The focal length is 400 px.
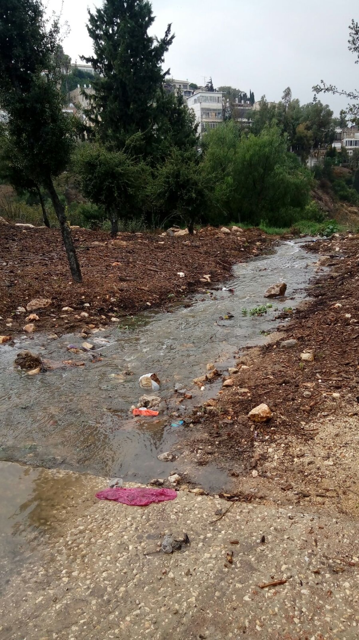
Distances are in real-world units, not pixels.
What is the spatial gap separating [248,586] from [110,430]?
1902 mm

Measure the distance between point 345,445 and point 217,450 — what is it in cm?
97

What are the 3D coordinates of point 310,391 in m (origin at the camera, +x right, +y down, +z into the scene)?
(1.22, 0.67, 3.72)

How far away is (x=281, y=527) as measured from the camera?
7.80 feet

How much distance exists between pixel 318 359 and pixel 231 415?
139cm

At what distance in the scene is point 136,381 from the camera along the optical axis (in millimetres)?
4527

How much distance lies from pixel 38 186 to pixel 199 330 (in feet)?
31.5

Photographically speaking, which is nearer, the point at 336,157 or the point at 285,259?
the point at 285,259

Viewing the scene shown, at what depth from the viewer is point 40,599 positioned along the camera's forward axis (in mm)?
2057

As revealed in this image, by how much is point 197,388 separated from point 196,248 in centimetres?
864

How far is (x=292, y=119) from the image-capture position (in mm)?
51906

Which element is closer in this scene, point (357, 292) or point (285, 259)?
point (357, 292)

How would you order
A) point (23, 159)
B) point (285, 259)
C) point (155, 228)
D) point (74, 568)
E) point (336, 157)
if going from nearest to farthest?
point (74, 568), point (23, 159), point (285, 259), point (155, 228), point (336, 157)

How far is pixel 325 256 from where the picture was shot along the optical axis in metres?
12.1

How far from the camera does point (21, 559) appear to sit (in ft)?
7.60

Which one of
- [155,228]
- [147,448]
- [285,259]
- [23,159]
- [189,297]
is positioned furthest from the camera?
[155,228]

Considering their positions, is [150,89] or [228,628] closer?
[228,628]

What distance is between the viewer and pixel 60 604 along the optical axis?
6.61 ft

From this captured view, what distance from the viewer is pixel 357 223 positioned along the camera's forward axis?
23.7 metres

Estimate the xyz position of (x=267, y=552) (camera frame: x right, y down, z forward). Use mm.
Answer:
(489, 1296, 2217)

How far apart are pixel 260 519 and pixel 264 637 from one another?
2.33 feet

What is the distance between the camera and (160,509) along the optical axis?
8.61 feet

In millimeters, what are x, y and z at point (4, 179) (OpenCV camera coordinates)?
(-6781, -5437, 15406)
